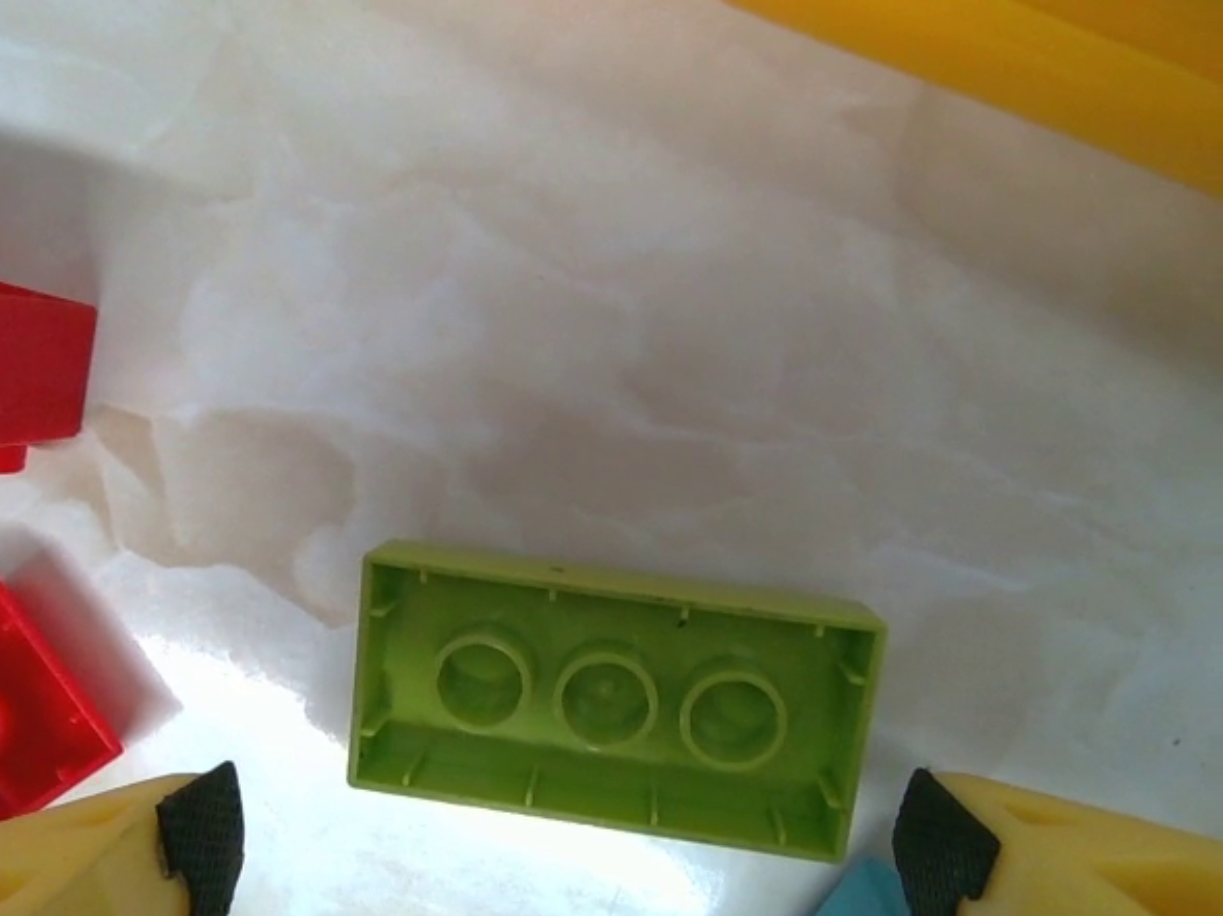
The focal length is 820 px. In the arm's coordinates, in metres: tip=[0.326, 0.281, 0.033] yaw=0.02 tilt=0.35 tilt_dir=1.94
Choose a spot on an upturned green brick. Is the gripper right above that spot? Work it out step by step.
Upturned green brick: at (612, 695)
Where the gripper would land: (579, 753)
Gap right in the image ≈ 0.004 m
Gap up in the image ≈ 0.008 m
Image right, in the arm's axes = (cos(yaw), sin(yaw)) = (cos(0.02), sin(0.02)) = (1.000, 0.020)
Image up, in the arm's axes = (-sin(yaw), cos(yaw)) = (-0.020, 1.000)
Move = gap right × image right + gap up × image up = 0.004 × (1.000, 0.020) + 0.008 × (-0.020, 1.000) = (0.004, 0.008) m
New position = tip + move = (0.326, 0.281) + (0.004, 0.008) = (0.330, 0.289) m
Length of the move = √(0.004² + 0.008²) = 0.009 m
Lined up (within 0.02 m)? 0.009 < 0.02, so yes
